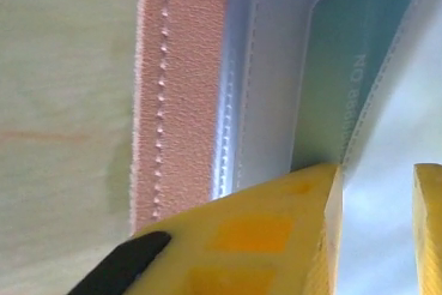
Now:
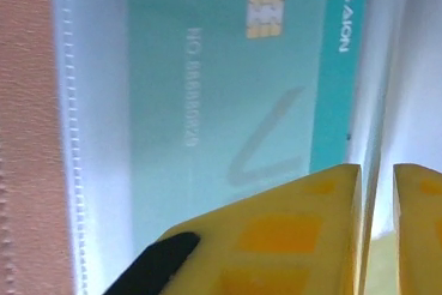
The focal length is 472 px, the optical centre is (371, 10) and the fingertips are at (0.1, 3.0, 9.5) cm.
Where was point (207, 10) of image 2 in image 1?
[373, 37]
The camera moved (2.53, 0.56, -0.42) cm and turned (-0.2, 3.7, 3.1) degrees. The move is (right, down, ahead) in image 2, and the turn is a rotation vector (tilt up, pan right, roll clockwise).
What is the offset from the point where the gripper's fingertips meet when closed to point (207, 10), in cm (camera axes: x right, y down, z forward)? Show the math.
Match in image 1: (373, 37)
Lens distortion: small
With the camera's turn undone = (373, 37) rotated by (0.2, -3.7, -3.1) degrees = (344, 36)
Parallax in x = 344 - 207 = 137 px
Pixels from centre = 344 - 371 = -27 px
Depth = (focal length * move right - pixels from centre * move ahead) / parallax = (472 * 2.53 - (-27) * (-0.42)) / 137 = (1194.16 - 11.34) / 137 = 1182.82 / 137 = 8.6 cm
Right of the camera = (x - centre x) * depth / focal length = (207 - 371) * 8.6 / 472 = -3.0 cm
Down from the camera = (y - centre y) * depth / focal length = (10 - 10) * 8.6 / 472 = 0.0 cm
Offset = (right, down, depth) - fingertips = (-3.0, 0.0, 8.6) - (0.1, 3.0, 9.5) = (-3.1, -3.0, -0.9) cm
Is that point where the fingertips would close? no
